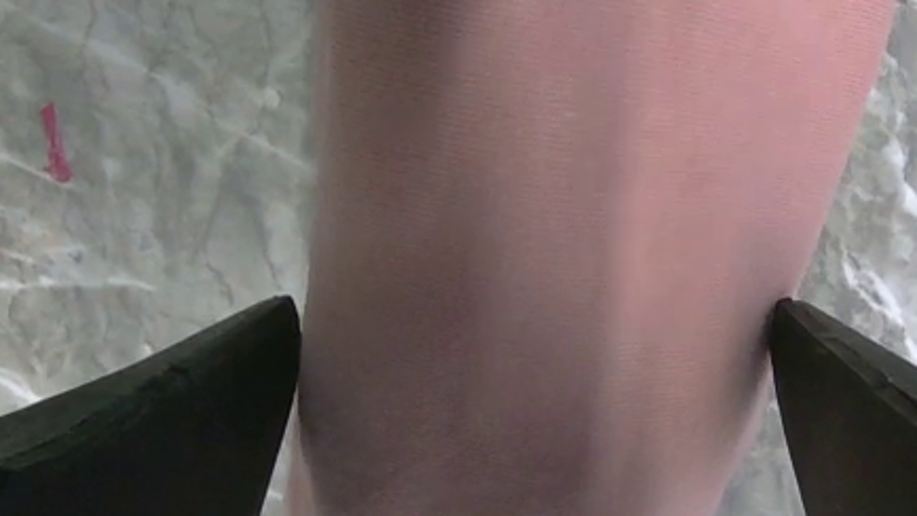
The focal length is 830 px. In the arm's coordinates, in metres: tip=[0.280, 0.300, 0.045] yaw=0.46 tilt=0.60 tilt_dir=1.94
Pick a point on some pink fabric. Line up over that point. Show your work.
Pink fabric: at (603, 37)
Going straight down, the gripper lands at: (525, 305)
Offset right in the picture ≈ 0.011 m
Offset up in the picture ≈ 0.049 m
Picture right, in the arm's axes = (cos(yaw), sin(yaw)) = (cos(0.46), sin(0.46)) = (0.896, 0.444)
Picture up, in the arm's axes = (-sin(yaw), cos(yaw)) = (-0.444, 0.896)
Move = offset right × picture right + offset up × picture up = 0.011 × (0.896, 0.444) + 0.049 × (-0.444, 0.896) = (-0.012, 0.049) m
New position = tip + move = (0.280, 0.300) + (-0.012, 0.049) = (0.268, 0.349) m
Distance to move = √((-0.012)² + 0.049²) = 0.050 m
Lined up already (within 0.02 m)? 0.050 ≥ 0.02, so no
